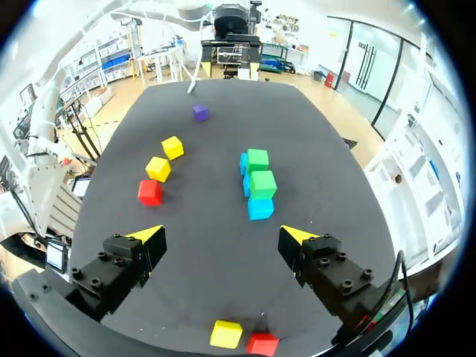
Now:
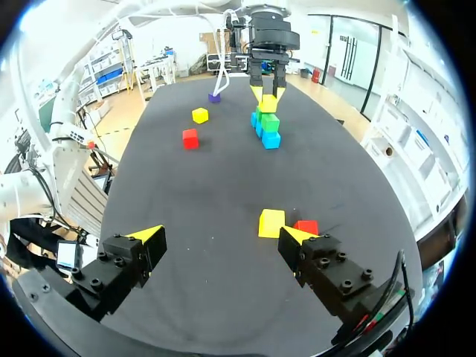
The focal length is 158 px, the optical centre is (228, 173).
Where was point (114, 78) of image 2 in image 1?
[120, 64]
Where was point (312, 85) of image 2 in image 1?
[324, 89]
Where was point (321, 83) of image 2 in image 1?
[334, 88]
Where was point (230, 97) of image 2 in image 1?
[222, 112]
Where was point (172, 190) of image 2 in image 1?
hidden
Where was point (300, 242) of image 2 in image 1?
on the gripper
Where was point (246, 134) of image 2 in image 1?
[227, 186]
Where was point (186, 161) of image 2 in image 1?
[142, 224]
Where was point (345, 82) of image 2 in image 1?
[359, 90]
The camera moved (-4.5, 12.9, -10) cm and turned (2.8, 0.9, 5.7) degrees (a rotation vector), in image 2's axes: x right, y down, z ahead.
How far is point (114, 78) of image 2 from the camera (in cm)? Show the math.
Same point in image 1: (120, 64)
Lens distortion: too large to triangulate
Depth by eye ≈ 272.8 cm
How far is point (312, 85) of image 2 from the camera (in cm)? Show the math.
Same point in image 1: (324, 89)
Lens distortion: too large to triangulate
Depth by eye ≈ 314.1 cm
